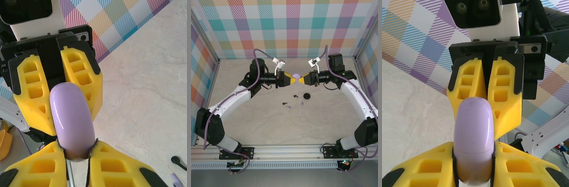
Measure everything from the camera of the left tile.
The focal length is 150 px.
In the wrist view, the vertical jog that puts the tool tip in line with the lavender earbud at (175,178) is 22 centimeters down.
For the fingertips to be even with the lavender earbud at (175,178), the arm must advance 13 centimeters.
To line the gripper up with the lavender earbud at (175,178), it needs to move 20 centimeters right.
